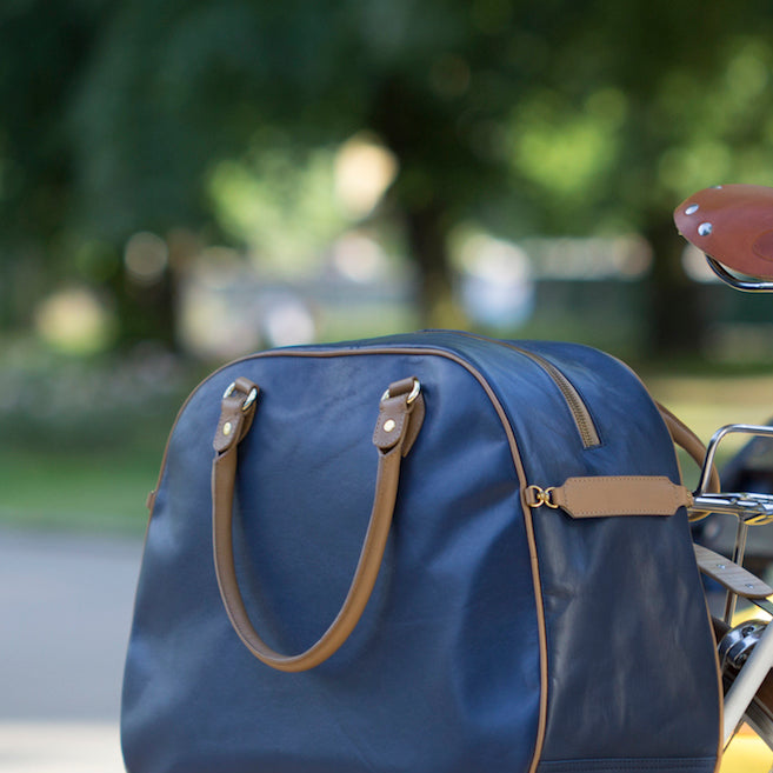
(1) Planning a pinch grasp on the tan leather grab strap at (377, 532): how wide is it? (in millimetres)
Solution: Around 139 mm, I'd say.
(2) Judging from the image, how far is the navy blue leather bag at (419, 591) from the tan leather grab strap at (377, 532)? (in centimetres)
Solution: Roughly 5.6 cm.
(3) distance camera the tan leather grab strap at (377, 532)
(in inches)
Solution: I'd say 71.5 in.
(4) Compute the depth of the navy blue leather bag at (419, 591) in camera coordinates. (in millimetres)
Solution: I'd say 1826 mm.
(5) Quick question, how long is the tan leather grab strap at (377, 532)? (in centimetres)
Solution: About 23.1 cm, I think.
